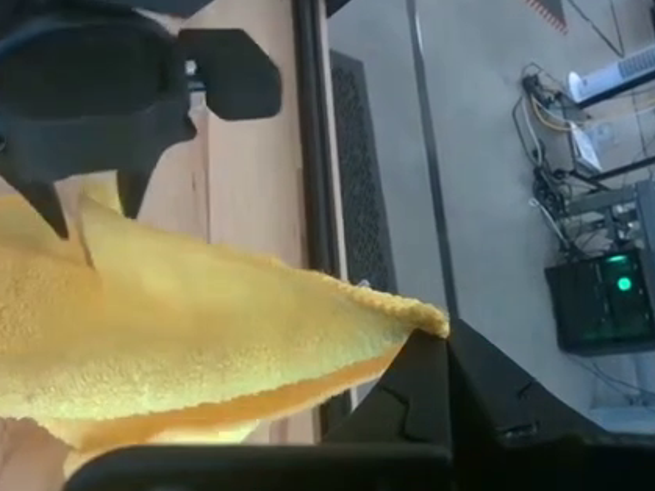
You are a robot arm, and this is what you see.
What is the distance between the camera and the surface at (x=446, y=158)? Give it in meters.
2.247 m
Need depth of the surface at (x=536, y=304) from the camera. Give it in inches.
97.1 in
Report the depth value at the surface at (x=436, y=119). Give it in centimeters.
227.2 cm
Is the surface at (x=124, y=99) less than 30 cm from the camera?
yes
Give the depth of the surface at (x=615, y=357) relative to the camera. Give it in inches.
101.6 in
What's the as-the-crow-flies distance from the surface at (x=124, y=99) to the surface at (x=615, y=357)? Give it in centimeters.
297.2 cm
